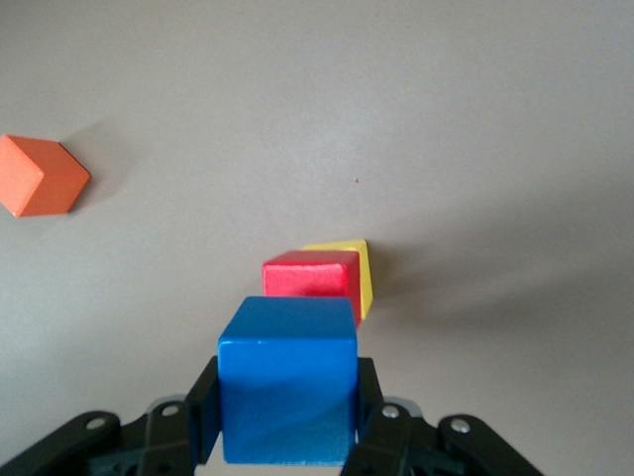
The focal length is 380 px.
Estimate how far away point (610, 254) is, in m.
0.261
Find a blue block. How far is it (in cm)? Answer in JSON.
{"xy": [287, 349], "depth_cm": 13.1}
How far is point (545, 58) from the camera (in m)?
0.257
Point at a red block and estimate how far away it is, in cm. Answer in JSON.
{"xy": [298, 273], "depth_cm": 20.7}
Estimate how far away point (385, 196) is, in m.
0.293
